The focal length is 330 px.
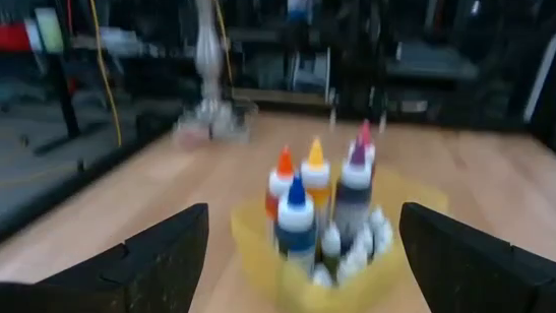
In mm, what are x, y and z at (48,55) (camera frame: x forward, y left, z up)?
(2099, 1476, 650)

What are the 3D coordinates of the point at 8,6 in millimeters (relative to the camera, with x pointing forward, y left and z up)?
(2596, 2135, 1187)

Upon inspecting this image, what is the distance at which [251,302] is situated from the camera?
11.22 inches

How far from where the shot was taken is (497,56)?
27.71 inches

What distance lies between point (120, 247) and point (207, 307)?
0.237 m

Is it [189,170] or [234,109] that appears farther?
[234,109]

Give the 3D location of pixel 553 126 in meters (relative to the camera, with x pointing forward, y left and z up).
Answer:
(0.631, -0.533, 0.058)

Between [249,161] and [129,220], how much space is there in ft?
0.699

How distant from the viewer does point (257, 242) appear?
270 millimetres

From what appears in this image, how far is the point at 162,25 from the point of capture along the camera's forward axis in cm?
216.2

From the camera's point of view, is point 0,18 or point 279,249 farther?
point 0,18

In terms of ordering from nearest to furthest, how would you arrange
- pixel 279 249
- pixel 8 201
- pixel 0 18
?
1. pixel 279 249
2. pixel 8 201
3. pixel 0 18

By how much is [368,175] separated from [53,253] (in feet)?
1.091

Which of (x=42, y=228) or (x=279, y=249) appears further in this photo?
(x=42, y=228)

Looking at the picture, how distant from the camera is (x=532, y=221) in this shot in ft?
1.301

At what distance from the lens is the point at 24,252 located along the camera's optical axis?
0.340m

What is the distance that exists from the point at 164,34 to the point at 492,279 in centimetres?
240.8

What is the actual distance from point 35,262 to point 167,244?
1.139 feet

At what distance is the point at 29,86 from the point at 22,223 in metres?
3.269

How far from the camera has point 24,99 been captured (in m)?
2.955

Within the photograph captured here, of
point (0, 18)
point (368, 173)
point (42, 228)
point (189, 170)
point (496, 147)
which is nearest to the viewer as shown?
point (368, 173)

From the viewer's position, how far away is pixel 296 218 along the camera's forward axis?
0.249 metres

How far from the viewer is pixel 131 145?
1.798ft
